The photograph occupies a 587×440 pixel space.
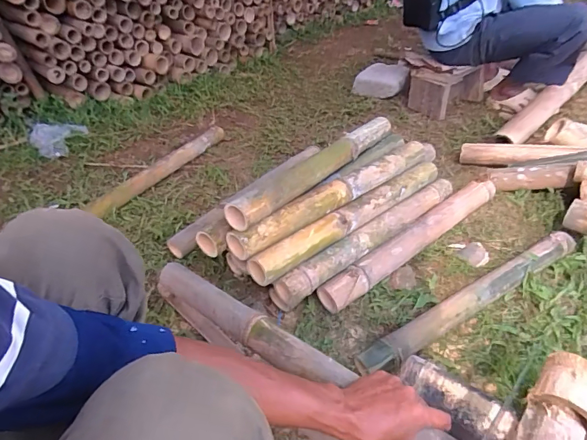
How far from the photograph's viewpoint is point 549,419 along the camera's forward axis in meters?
0.528

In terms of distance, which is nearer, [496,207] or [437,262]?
[437,262]

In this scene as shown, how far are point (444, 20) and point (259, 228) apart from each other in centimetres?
119.2

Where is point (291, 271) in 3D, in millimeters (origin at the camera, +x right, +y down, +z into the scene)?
(-5, 106, 844)

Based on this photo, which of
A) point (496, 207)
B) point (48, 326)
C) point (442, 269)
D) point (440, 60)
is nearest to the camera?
point (48, 326)

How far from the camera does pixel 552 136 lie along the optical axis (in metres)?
1.247

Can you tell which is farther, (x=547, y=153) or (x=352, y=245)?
(x=547, y=153)

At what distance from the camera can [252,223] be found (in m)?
0.792

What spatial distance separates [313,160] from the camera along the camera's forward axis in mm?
916

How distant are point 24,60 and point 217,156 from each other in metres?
0.972

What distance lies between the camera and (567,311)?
33.41 inches

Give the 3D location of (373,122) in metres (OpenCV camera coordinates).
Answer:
(0.218, -0.265, 1.129)

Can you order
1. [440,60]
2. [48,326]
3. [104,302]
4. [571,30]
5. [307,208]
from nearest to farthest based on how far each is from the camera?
[48,326], [104,302], [307,208], [571,30], [440,60]

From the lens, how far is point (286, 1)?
2.465 m

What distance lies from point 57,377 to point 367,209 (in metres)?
0.749

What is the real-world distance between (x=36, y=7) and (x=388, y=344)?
5.639 ft

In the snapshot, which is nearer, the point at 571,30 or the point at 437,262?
the point at 437,262

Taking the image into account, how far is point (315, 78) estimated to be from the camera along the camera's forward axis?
2.147m

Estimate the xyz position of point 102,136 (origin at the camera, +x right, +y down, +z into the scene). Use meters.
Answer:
(-0.737, -0.323, 1.601)

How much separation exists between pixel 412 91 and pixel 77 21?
1.396 metres

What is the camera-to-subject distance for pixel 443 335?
2.776 feet

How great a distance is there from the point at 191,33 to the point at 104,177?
1.070 meters

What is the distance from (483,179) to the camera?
120.1 centimetres
